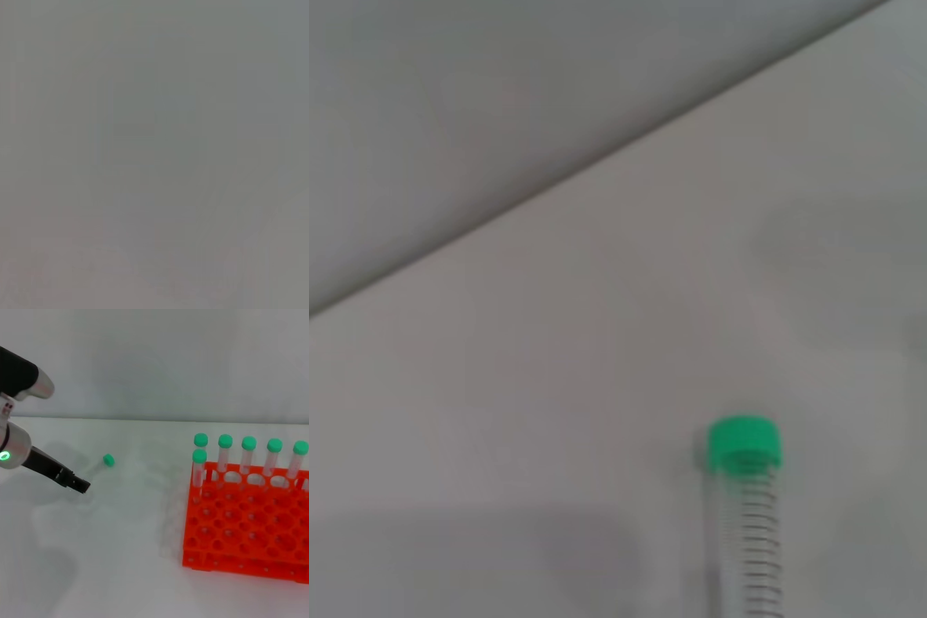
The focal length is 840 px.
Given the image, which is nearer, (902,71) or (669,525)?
(669,525)

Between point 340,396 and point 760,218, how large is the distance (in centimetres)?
16.2

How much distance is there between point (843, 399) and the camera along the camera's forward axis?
0.275 metres

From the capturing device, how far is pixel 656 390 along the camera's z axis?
27.8cm

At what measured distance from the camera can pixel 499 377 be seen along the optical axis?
11.11 inches

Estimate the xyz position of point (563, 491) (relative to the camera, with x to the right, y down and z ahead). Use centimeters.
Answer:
(-1.7, 5.7, 26.0)

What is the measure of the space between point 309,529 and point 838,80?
0.260 meters

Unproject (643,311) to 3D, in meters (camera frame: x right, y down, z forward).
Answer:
(0.009, 0.001, 0.294)

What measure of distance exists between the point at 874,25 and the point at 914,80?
0.033 m

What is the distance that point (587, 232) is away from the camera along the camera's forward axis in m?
0.312

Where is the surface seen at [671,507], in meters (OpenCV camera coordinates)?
(0.016, 0.061, 0.258)

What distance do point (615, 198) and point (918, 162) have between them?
11.5cm

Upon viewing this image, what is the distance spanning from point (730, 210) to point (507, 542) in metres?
0.145

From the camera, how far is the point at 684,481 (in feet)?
0.861

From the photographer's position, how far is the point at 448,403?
0.278 m

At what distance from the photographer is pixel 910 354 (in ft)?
0.931

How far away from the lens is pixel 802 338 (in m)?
0.287

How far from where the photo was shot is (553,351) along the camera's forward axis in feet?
0.942

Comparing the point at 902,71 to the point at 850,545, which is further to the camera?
the point at 902,71

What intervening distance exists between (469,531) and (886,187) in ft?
0.640
